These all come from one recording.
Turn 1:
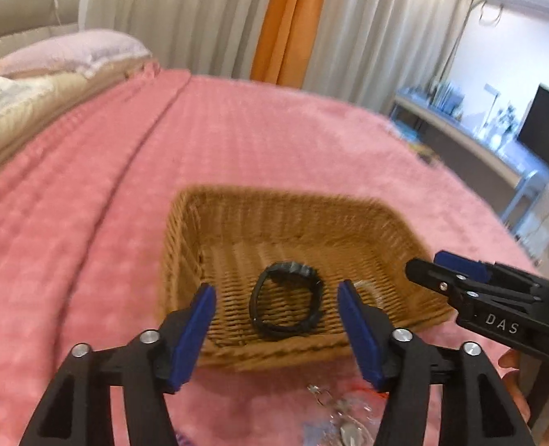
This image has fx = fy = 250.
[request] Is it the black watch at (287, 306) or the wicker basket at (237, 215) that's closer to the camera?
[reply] the black watch
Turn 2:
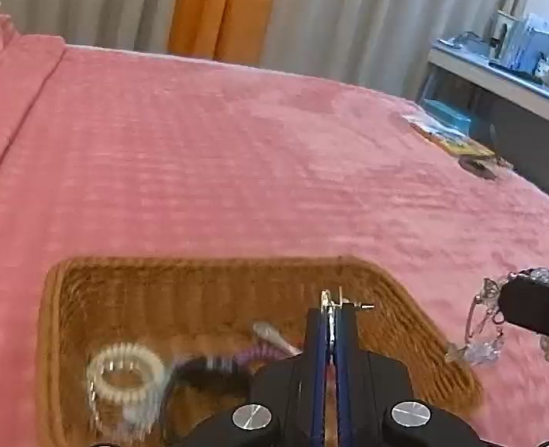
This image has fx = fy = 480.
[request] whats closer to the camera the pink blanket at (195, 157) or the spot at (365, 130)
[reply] the pink blanket at (195, 157)
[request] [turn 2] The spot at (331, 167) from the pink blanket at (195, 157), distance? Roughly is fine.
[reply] 23 cm
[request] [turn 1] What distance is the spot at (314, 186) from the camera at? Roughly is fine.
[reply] 43 cm
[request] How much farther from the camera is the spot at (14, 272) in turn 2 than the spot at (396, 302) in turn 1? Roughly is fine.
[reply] 12 cm
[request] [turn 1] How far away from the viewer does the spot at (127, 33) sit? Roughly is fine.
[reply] 119 cm
